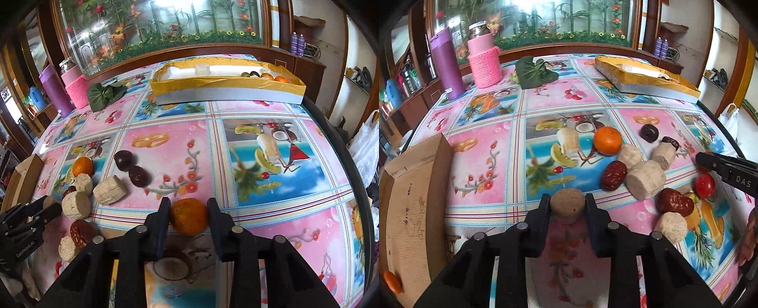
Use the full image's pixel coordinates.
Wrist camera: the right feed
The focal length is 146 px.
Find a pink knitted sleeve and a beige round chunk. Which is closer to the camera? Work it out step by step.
Pink knitted sleeve: pixel (484, 60), depth: about 24.9 cm
Beige round chunk: pixel (568, 206), depth: about 10.6 cm
Compare the depths: 10.6 < 24.9
Closer: beige round chunk
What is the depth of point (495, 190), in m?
0.14
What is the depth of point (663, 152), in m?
0.14
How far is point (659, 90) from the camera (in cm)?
25.5
